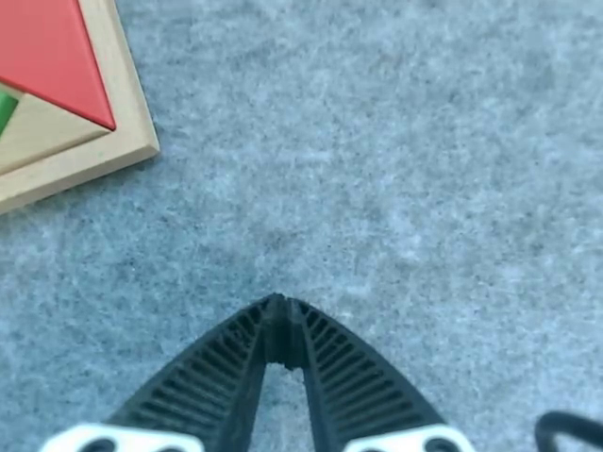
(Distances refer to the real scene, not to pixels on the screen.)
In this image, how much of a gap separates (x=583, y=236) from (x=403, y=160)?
0.200 ft

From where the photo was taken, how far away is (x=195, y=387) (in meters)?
0.089

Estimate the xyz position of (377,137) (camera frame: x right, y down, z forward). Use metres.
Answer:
(0.026, -0.030, 0.144)

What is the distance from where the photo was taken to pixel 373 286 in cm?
13.7

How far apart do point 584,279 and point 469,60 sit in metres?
0.081

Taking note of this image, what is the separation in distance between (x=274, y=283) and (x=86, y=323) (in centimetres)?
6.4

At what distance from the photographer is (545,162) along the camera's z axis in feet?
0.449

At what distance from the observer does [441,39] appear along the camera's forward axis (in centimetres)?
14.7

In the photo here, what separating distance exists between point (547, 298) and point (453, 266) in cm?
3.0

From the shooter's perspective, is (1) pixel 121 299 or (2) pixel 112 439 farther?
(1) pixel 121 299

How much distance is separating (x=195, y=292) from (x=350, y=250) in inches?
2.09

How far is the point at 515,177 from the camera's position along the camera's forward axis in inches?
5.39

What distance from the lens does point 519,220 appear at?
0.135 m

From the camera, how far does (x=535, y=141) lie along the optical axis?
0.453 ft

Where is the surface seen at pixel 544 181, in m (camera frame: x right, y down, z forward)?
(0.078, -0.014, 0.136)

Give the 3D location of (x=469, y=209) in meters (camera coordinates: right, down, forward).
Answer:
(0.055, -0.006, 0.137)

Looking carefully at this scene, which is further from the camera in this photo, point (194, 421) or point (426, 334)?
point (426, 334)

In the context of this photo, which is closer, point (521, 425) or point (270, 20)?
point (521, 425)

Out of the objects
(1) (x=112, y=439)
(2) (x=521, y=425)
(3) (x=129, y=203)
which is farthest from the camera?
(3) (x=129, y=203)

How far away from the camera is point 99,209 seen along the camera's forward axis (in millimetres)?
150

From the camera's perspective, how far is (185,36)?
0.157 meters

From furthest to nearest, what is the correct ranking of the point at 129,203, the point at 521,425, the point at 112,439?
1. the point at 129,203
2. the point at 521,425
3. the point at 112,439

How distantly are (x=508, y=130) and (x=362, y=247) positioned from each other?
0.062 m
